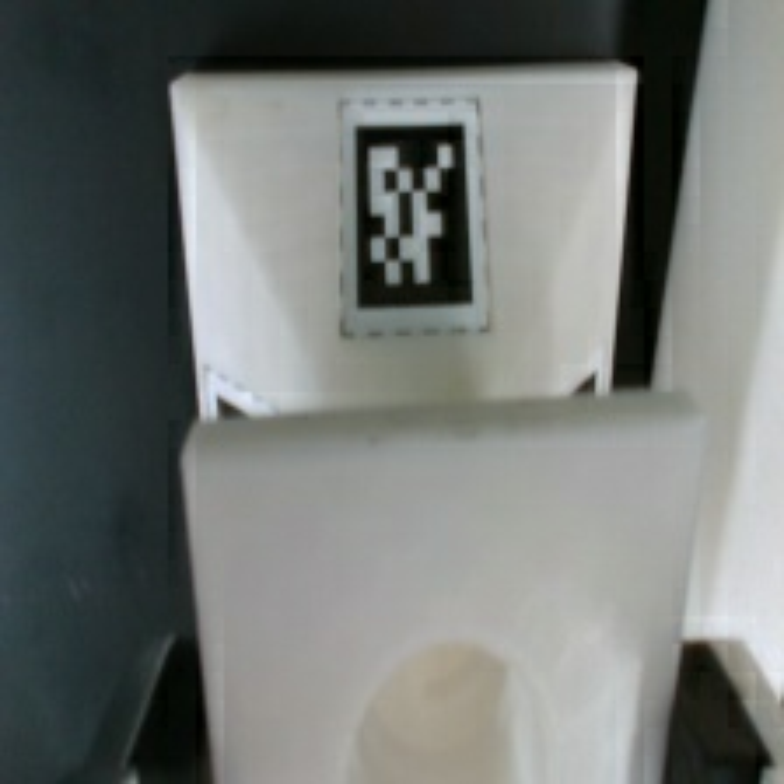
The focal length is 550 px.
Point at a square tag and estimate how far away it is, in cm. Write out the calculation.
Position in the image: (414, 250)
Opposite edges: (344, 218), (484, 218)
Span in pixels = 484 − 344 = 140 px
Physical span ≈ 2.7 cm
Distance = focal length × physical span ÷ span in pixels = 550 × 2.7 ÷ 140 = 10.6 cm
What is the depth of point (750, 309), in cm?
9.7
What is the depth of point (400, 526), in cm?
7.8
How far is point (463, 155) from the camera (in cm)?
10.6
